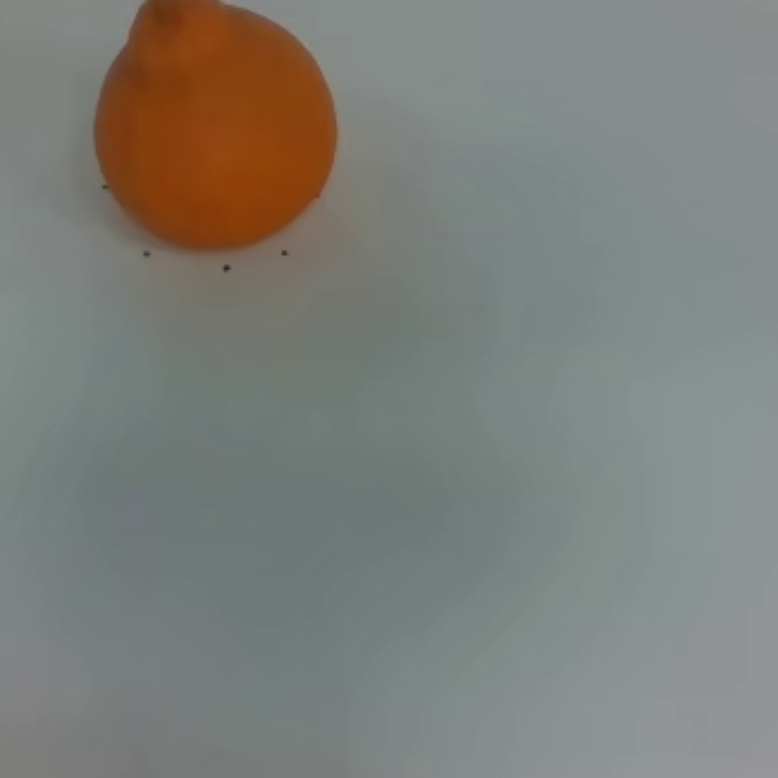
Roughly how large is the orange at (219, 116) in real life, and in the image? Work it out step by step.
Physical size ≈ 7.6 cm
Edges: (185, 246), (247, 13)
Apparent size = √((247 - 185)² + (246 - 13)²) = 241 px
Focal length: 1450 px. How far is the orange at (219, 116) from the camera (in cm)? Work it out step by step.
Depth = focal length · physical size / apparent size = 1450 · 7.6 / 241 = 45.7 cm
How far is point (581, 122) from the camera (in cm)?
52.4
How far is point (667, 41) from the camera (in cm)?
55.5
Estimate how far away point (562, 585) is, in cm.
39.8
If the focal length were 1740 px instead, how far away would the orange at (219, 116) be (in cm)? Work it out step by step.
Depth = focal length · physical size / apparent size = 1740 · 7.6 / 241 = 54.9 cm
